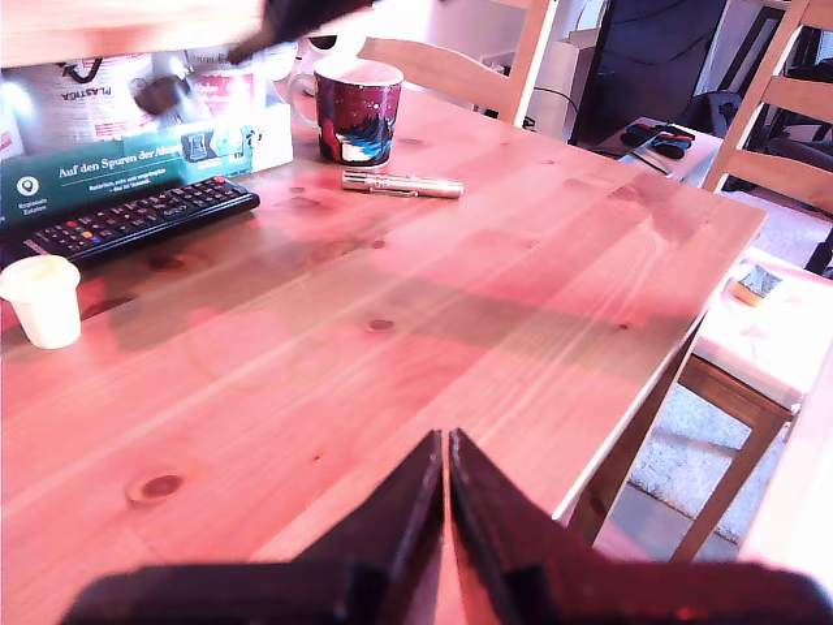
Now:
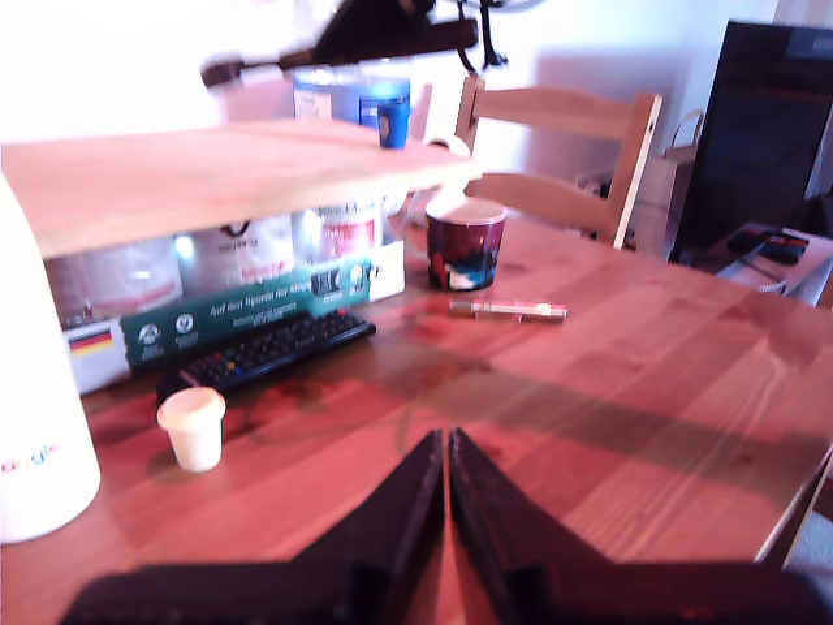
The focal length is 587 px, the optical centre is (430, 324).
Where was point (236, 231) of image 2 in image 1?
[83, 76]
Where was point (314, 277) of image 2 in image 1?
[185, 140]
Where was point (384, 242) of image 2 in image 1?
[267, 104]
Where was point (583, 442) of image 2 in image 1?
[474, 313]
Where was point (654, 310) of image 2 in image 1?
[548, 189]
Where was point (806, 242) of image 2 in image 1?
[692, 137]
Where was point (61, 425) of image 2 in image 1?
out of view
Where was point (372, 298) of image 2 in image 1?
[256, 168]
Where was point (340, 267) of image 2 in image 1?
[215, 129]
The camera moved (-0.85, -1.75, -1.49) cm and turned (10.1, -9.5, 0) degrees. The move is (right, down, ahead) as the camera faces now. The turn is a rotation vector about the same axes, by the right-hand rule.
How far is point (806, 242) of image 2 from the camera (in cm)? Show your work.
Same point in image 1: (692, 137)
Lens distortion: small
With the camera's turn undone = (692, 137) rotated by (-10.1, 9.5, 0) degrees = (805, 234)
Shift in y = 234 − 242 = -8 px, too small to triangulate
Depth by eye ≈ 188.3 cm
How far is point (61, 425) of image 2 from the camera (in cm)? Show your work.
Same point in image 1: out of view, so can't triangulate
Depth by eye ≈ 30.8 cm
